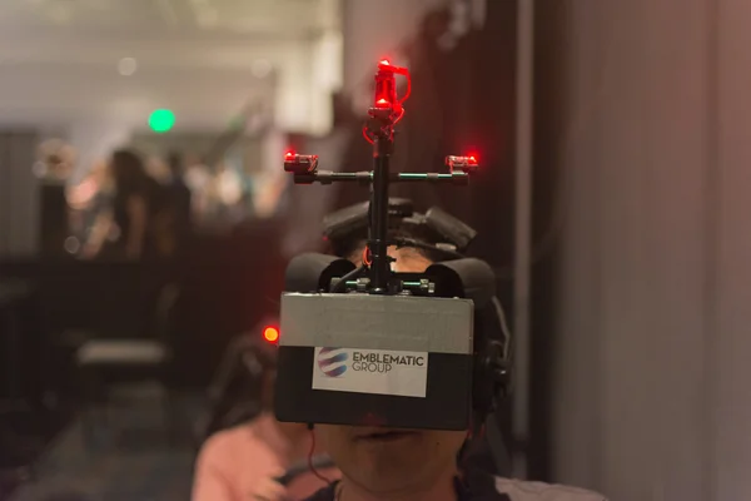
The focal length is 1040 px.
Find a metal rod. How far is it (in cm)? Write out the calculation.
Position in the image: (369, 177)
Edges: (294, 177), (468, 178)
Size in the image = sqrt((468 - 294)^2 + (178 - 177)^2) = 174 px
True size: about 16.4 cm
Distance = focal length * true size / size in the image = 1040 * 16.4 / 174 = 98.0 cm
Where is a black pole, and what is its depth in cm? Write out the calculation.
Position in the image: (379, 214)
Edges: (378, 293), (382, 132)
Size in the image = sqrt((382 - 378)^2 + (293 - 132)^2) = 161 px
True size: about 14.5 cm
Distance = focal length * true size / size in the image = 1040 * 14.5 / 161 = 93.7 cm
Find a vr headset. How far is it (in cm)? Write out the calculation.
Position in the image: (388, 309)
Edges: (378, 67), (398, 427)
Size in the image = sqrt((398 - 378)^2 + (427 - 67)^2) = 361 px
True size: about 31.6 cm
Distance = focal length * true size / size in the image = 1040 * 31.6 / 361 = 91.0 cm
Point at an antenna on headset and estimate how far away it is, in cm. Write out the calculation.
Position in the image: (382, 169)
Edges: (369, 292), (389, 61)
Size in the image = sqrt((389 - 369)^2 + (292 - 61)^2) = 232 px
True size: about 20.7 cm
Distance = focal length * true size / size in the image = 1040 * 20.7 / 232 = 92.8 cm
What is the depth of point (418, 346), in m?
0.901
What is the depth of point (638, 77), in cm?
136.8
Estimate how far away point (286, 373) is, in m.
0.917
